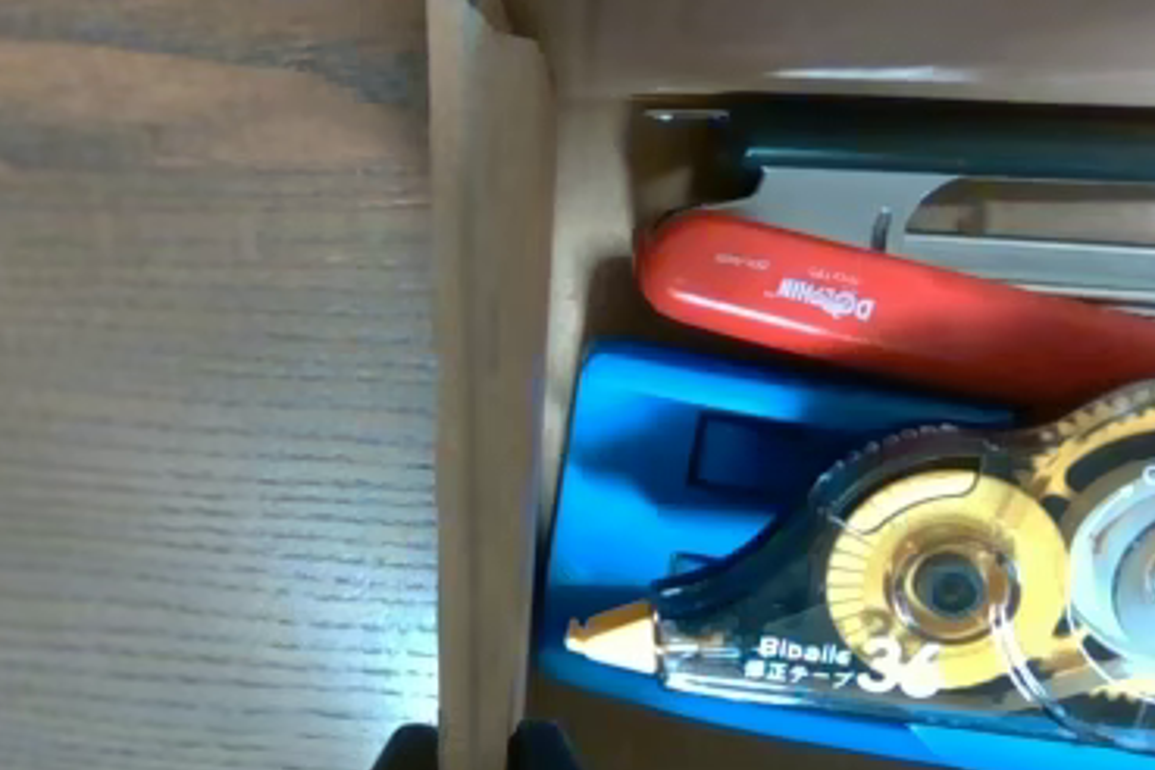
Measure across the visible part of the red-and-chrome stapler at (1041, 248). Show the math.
Physical size ~ 4.0 cm
Opposite edges: (1025, 405), (1056, 112)
Size in pixels = sqrt((1056 - 1025)**2 + (405 - 112)**2) = 295 px
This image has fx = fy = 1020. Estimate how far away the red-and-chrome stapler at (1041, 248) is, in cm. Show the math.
Depth = focal length * physical size / size in pixels = 1020 * 4.0 / 295 = 13.8 cm
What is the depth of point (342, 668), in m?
0.183
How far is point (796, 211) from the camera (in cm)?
13.4
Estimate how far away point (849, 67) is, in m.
0.137
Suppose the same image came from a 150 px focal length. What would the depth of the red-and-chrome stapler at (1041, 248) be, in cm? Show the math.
Depth = focal length * physical size / size in pixels = 150 * 4.0 / 295 = 2.0 cm
